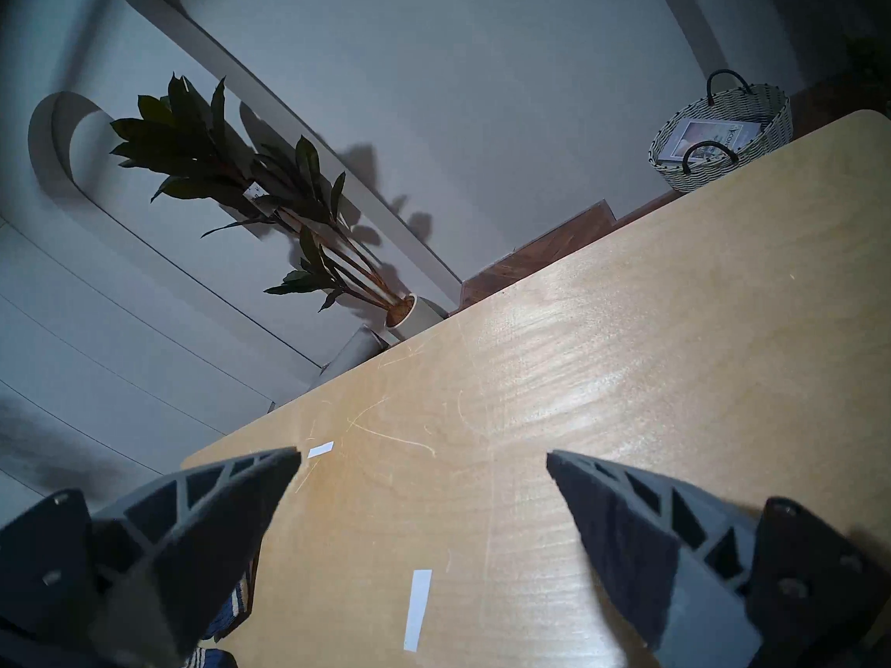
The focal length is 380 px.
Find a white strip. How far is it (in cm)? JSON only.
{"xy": [423, 575], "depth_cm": 21.4}
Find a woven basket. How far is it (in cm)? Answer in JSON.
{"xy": [759, 103], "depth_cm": 79.1}
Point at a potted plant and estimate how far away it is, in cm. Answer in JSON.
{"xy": [180, 138], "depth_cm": 116.6}
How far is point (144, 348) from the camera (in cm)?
227.3
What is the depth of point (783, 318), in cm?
15.0
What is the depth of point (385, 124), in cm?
148.7
